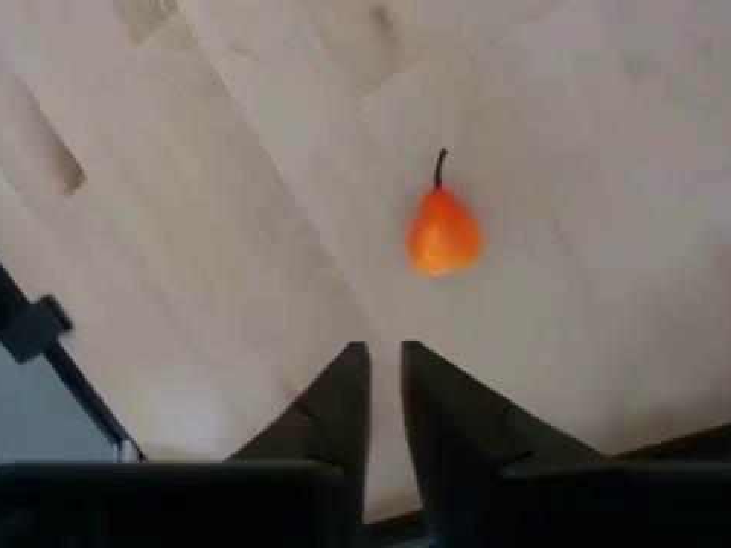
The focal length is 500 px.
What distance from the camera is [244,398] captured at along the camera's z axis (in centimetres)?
27.7

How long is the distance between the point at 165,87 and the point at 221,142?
3.6cm

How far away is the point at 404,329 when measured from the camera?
24.0cm

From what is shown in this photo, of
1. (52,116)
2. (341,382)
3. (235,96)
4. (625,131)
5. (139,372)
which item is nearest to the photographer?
(341,382)

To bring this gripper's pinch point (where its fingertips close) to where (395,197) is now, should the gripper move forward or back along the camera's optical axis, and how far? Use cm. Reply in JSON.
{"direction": "forward", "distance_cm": 11.0}

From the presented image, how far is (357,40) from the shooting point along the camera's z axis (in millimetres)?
201

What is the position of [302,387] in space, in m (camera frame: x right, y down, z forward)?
(-0.035, 0.061, 0.265)

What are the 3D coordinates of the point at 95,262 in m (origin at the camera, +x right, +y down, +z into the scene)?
(-0.153, -0.006, 0.268)

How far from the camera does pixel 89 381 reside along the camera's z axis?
30.0cm

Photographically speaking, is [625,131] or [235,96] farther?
[235,96]

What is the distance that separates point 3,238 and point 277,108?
0.629 feet

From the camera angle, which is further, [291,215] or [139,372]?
[139,372]

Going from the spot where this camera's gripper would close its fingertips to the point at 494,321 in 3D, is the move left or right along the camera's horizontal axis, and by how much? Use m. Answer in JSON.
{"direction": "right", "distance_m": 0.055}

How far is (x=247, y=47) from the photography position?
21.1 cm

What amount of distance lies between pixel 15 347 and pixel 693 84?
368mm

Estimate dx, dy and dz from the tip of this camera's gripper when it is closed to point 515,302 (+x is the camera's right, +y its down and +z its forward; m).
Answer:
(0.063, -0.007, 0.115)

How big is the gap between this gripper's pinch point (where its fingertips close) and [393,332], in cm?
13.3

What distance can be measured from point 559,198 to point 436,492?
0.512 feet

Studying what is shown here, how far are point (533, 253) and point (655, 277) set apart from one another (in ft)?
0.159

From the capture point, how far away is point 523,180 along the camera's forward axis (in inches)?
8.11

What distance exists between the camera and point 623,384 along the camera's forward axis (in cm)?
22.6

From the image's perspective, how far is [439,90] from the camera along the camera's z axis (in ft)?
0.659

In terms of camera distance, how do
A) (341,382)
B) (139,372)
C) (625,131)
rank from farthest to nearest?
1. (139,372)
2. (625,131)
3. (341,382)

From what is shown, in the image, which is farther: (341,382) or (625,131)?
(625,131)

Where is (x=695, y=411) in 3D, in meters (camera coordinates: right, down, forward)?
(0.144, 0.060, 0.224)

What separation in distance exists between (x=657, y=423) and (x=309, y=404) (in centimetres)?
21.5

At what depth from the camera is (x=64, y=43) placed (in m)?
0.228
